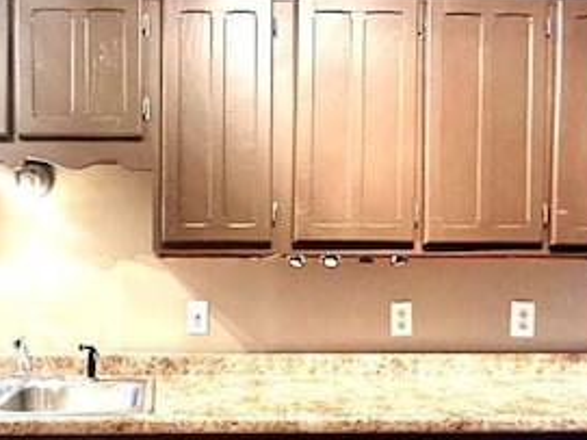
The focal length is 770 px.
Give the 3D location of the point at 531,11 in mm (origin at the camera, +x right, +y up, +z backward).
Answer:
(696, 612, -2545)

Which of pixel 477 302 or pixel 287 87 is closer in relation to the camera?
pixel 287 87

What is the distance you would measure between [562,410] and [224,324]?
110 cm

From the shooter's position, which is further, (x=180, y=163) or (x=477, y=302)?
(x=477, y=302)

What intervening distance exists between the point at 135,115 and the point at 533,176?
122 cm

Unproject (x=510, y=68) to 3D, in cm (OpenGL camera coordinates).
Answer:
(63, 44, -252)

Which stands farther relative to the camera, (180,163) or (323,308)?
(323,308)

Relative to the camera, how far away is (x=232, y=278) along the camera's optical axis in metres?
2.70

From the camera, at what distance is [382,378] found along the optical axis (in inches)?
106

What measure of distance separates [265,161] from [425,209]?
51cm

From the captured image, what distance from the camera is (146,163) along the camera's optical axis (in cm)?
230

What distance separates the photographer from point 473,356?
109 inches

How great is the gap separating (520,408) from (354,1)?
127 cm

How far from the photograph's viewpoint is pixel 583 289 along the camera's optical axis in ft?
9.60

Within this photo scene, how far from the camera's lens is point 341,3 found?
2.44 m

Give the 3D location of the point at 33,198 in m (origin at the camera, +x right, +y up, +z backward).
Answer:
(-0.90, 0.08, -2.58)

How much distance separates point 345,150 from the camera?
2.41m

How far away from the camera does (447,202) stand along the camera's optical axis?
8.07ft

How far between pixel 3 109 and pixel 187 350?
1.02m

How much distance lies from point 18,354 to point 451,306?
1.52 meters

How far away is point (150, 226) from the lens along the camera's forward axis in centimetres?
266
